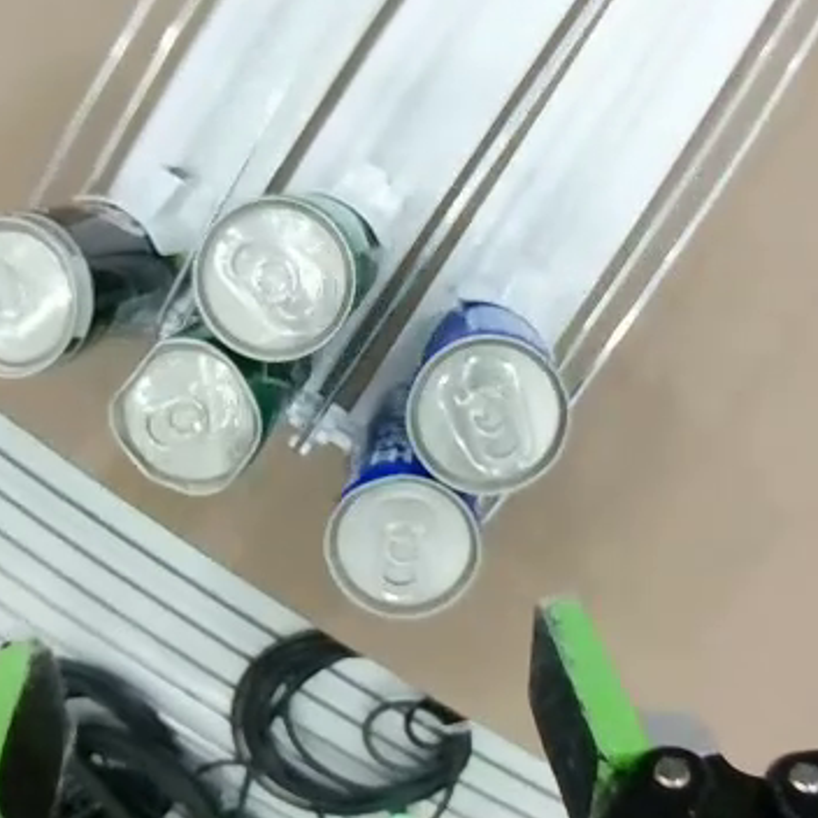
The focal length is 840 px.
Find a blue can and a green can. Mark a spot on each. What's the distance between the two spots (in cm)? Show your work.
Blue can: pixel (486, 403), depth ≈ 25.9 cm
Green can: pixel (284, 263), depth ≈ 25.5 cm
Difference across the image ≈ 7.5 cm
Depth difference = 25.9 − 25.5 = 0.4 cm
Distance = √(difference across the image² + depth difference²) = √(7.5² + 0.4²) = 7.5 cm
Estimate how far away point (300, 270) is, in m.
0.26
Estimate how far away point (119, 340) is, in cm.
41.4
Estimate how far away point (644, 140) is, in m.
0.36
